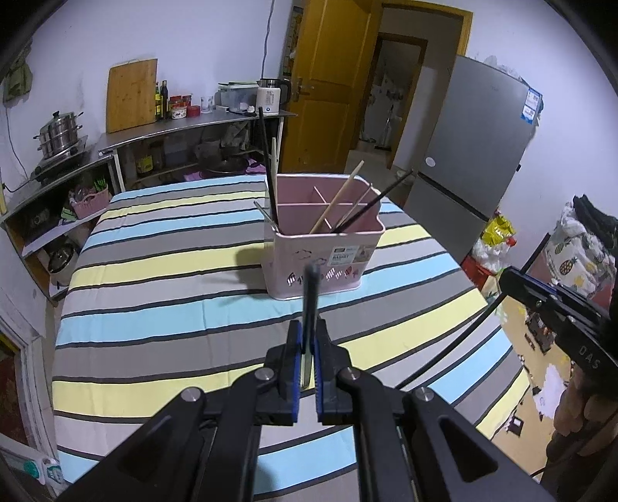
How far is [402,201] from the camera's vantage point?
222.8 cm

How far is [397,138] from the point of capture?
2690 mm

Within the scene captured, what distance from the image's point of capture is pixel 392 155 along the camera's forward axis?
287.0cm

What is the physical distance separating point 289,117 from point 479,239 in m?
1.463

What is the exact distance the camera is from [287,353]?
0.092 metres

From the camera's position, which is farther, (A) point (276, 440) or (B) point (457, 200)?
(B) point (457, 200)

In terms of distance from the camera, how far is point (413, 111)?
230.8 cm

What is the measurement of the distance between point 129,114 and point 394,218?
1.498 metres

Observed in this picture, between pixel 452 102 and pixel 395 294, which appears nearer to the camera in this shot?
pixel 395 294

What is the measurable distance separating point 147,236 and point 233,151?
1.343m

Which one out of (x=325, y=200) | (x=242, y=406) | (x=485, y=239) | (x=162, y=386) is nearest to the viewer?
(x=242, y=406)

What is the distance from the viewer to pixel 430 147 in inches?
40.43

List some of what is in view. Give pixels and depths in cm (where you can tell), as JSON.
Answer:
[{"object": "smooth grey refrigerator", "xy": [469, 151], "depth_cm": 87.3}, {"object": "slender black chopstick", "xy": [309, 304]}]

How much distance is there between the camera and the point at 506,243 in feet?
3.397

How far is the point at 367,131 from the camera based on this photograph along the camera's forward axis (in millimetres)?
3249

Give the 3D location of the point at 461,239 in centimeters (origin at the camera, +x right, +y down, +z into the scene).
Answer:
(85.8, -13.9, 110.0)

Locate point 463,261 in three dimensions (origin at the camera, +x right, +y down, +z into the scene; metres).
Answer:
(0.951, -0.025, 1.209)

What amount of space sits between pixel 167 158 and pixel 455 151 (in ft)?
5.447
